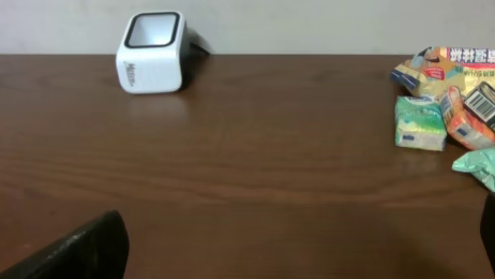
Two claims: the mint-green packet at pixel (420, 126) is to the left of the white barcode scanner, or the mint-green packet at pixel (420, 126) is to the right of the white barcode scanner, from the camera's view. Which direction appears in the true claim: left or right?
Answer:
right
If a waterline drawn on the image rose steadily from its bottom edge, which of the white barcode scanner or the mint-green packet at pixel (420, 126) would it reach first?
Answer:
the mint-green packet
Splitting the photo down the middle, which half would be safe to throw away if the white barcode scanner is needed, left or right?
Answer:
right
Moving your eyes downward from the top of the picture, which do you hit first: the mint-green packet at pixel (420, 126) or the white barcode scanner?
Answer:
the white barcode scanner
